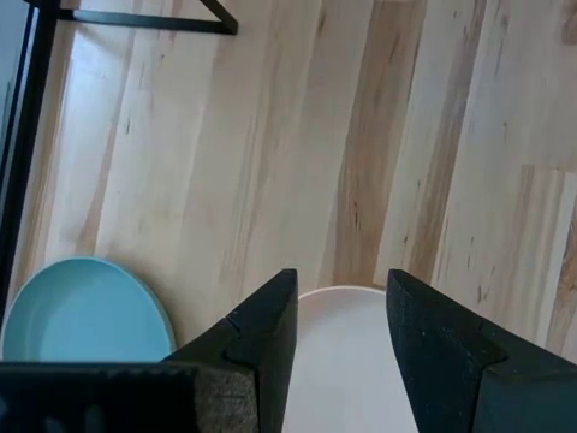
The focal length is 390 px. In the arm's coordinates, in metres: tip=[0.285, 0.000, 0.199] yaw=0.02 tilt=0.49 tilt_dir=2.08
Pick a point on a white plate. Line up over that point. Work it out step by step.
White plate: at (348, 397)
Going straight down, the gripper lands at: (389, 263)
Error right in the image ≈ -0.036 m
Error up in the image ≈ -0.110 m
Image right, in the arm's axes = (cos(yaw), sin(yaw)) = (cos(0.02), sin(0.02)) = (1.000, 0.020)
Image up, in the arm's axes = (-sin(yaw), cos(yaw)) = (-0.020, 1.000)
Move = error right · image right + error up · image up = -0.036 · (1.000, 0.020) + (-0.110) · (-0.020, 1.000) = (-0.034, -0.111) m
Target = tip + move = (0.285, 0.000) + (-0.034, -0.111) = (0.251, -0.111) m
Distance to move = √((-0.034)² + (-0.111)²) = 0.116 m
Lined up before moving (within 0.02 m)? 0.116 ≥ 0.02, so no
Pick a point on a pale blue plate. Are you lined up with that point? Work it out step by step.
Pale blue plate: at (85, 318)
Going straight down, the gripper lands at: (389, 263)
Error right in the image ≈ -0.292 m
Error up in the image ≈ -0.054 m
Image right, in the arm's axes = (cos(yaw), sin(yaw)) = (cos(0.02), sin(0.02)) = (1.000, 0.020)
Image up, in the arm's axes = (-sin(yaw), cos(yaw)) = (-0.020, 1.000)
Move = error right · image right + error up · image up = -0.292 · (1.000, 0.020) + (-0.054) · (-0.020, 1.000) = (-0.291, -0.060) m
Target = tip + move = (0.285, 0.000) + (-0.291, -0.060) = (-0.006, -0.060) m
Distance to move = √((-0.291)² + (-0.060)²) = 0.297 m
Lined up (within 0.02 m)? 0.297 ≥ 0.02, so no
